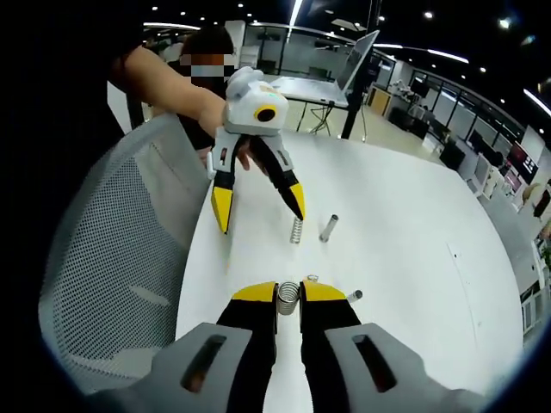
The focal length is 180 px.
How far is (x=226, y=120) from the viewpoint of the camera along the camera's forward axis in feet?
0.653

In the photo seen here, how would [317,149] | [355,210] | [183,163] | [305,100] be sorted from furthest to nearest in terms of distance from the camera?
[317,149], [305,100], [355,210], [183,163]

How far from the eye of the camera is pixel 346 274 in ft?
0.839

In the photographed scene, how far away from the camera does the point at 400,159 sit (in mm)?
590

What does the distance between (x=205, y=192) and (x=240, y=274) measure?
19.0 centimetres

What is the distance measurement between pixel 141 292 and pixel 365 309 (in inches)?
12.46

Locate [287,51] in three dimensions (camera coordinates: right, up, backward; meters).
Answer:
(0.144, 4.400, -3.892)

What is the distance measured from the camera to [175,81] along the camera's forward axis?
0.696 feet

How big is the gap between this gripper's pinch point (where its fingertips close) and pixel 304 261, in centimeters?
14.5

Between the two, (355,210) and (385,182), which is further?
(385,182)

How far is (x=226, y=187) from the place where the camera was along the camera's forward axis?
196 millimetres

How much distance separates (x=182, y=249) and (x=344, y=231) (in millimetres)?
284

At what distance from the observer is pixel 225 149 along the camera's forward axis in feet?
0.678

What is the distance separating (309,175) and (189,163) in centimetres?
26.2

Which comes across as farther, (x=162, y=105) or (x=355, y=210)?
(x=355, y=210)

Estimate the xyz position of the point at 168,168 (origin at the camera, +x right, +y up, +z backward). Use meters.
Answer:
(-0.189, 0.060, -0.258)

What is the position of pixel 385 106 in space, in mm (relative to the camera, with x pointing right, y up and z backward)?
(2667, 2535, -3686)

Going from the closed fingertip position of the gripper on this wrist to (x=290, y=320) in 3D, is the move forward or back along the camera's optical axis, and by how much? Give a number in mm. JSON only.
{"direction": "forward", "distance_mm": 75}

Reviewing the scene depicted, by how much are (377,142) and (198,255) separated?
3.153 m

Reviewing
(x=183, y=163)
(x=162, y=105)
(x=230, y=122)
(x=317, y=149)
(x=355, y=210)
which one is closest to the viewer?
(x=230, y=122)

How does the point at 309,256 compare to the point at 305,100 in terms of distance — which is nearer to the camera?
the point at 309,256

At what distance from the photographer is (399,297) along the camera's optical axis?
0.752ft

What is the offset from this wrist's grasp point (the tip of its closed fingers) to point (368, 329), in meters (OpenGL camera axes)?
(0.029, 0.014, 0.074)

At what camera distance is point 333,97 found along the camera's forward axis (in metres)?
0.433

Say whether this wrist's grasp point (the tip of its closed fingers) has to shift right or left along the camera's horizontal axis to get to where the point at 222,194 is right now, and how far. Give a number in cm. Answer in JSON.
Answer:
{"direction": "left", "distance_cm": 6.9}

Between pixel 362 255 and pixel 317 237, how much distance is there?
0.281ft

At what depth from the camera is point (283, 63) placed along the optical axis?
13.675 feet
